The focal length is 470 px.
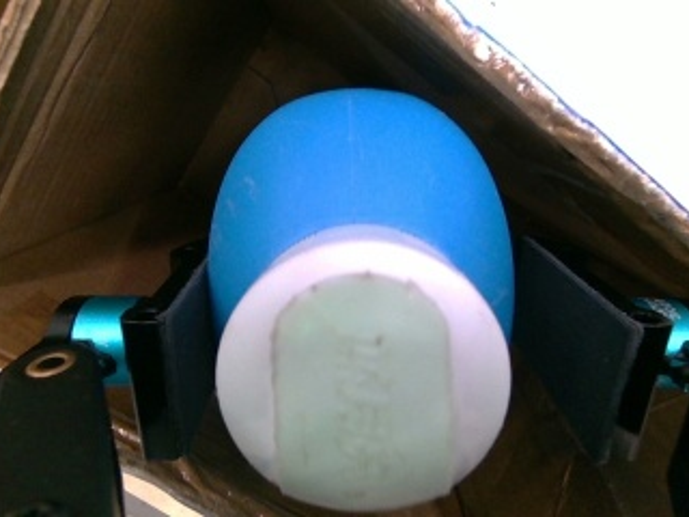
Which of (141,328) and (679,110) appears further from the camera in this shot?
(679,110)

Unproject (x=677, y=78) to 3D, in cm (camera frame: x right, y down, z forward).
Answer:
(15.7, -8.5, 22.3)

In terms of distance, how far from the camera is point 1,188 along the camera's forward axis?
87 mm

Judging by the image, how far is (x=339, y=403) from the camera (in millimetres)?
60

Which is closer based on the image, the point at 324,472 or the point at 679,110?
the point at 324,472

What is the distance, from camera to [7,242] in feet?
0.337

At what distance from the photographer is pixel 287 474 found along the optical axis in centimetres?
6.2

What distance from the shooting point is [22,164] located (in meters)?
0.089

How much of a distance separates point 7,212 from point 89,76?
33 mm

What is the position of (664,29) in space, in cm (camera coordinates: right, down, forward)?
(14.7, -10.6, 21.8)

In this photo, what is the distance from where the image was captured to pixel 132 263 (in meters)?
0.144

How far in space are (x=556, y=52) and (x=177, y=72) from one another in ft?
0.572

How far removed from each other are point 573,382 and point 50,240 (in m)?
0.130

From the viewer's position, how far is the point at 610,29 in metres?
0.218

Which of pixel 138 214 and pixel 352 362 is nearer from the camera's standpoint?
pixel 352 362

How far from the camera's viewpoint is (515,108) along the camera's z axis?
0.072 meters

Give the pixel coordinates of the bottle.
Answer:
(360,248)

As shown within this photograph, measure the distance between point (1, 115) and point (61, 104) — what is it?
1.8 centimetres
